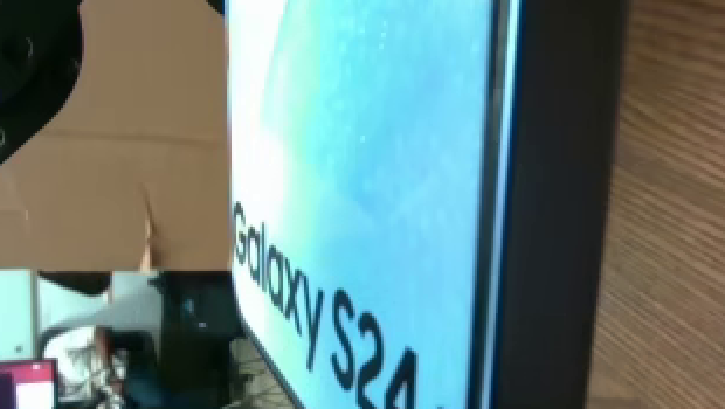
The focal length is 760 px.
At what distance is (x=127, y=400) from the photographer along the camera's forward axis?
2808 mm

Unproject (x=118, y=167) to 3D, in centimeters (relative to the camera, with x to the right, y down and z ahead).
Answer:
(-24.7, -3.7, 77.0)

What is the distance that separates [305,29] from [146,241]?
29.93 inches

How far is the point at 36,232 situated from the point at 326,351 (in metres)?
0.75

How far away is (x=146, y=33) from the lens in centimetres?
74.6

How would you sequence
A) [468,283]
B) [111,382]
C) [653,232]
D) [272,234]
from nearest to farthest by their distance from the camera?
[468,283]
[272,234]
[653,232]
[111,382]

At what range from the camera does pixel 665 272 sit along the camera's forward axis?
0.29 meters

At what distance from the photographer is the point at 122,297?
349.5 centimetres

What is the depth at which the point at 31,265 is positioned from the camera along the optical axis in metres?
0.76

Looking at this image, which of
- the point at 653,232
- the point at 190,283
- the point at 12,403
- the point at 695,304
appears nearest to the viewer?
the point at 695,304

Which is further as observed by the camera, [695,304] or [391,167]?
[695,304]

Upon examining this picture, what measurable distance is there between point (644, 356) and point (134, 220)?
612 millimetres

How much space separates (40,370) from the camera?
252.9 centimetres

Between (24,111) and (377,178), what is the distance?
5.81 inches

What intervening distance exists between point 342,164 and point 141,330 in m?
3.65

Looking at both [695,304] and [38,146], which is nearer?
[695,304]

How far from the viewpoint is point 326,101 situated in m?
0.08

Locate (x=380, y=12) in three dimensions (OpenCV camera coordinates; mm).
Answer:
(1, -16, 65)

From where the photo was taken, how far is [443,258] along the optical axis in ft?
0.18

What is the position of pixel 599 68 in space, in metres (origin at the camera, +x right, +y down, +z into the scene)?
(0.015, -0.008, 0.048)

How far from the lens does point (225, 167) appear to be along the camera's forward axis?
0.82 metres

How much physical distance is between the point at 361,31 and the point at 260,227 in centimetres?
4.1
